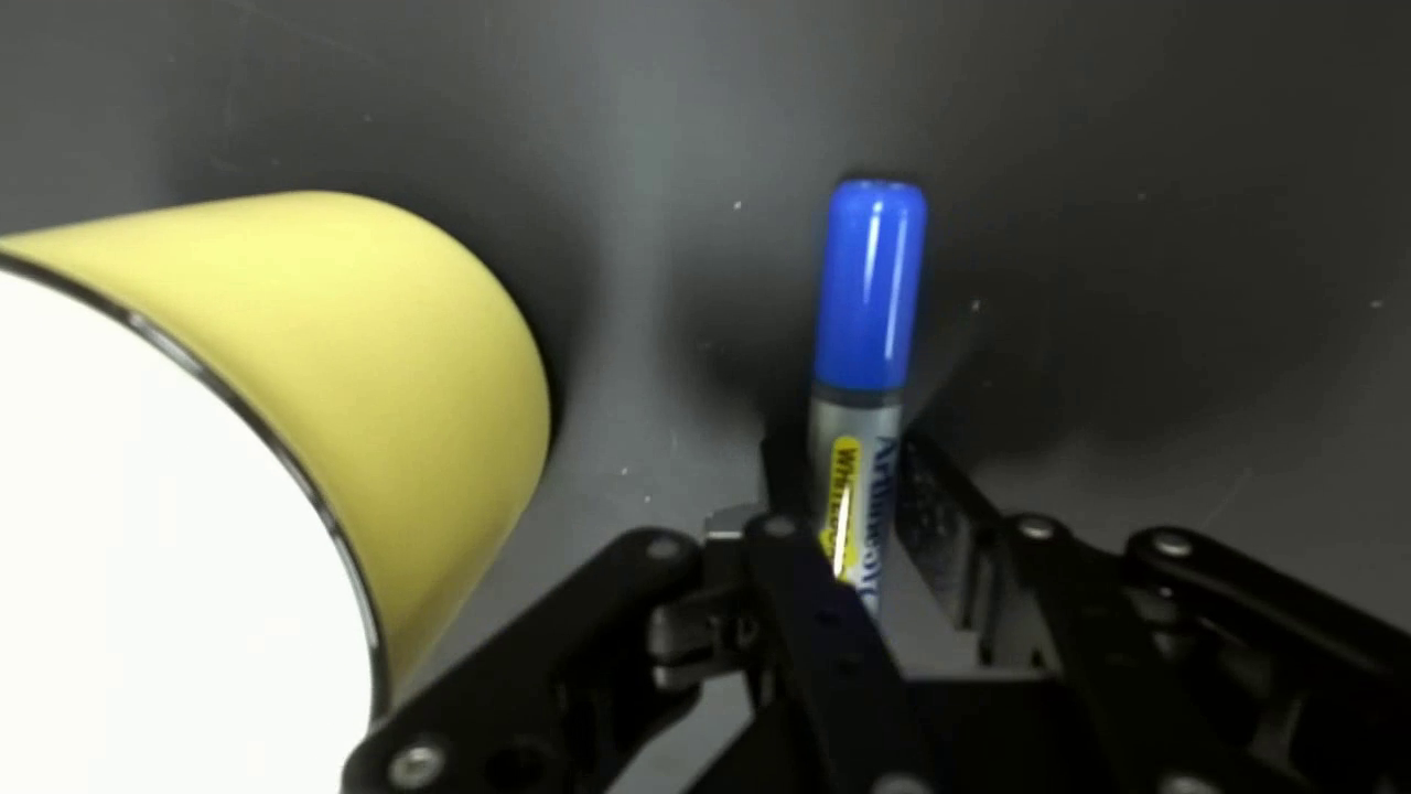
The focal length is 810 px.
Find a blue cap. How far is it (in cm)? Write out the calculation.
Pixel: (879, 207)
Edges: (859, 389), (881, 180)
Size in pixels = √((881 − 859)² + (389 − 180)²) = 210 px
Actual size ≈ 3.8 cm
Depth = focal length × actual size / size in pixels = 810 × 3.8 / 210 = 14.7 cm
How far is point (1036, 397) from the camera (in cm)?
16.2
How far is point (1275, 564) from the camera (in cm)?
16.8
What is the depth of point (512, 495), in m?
0.150
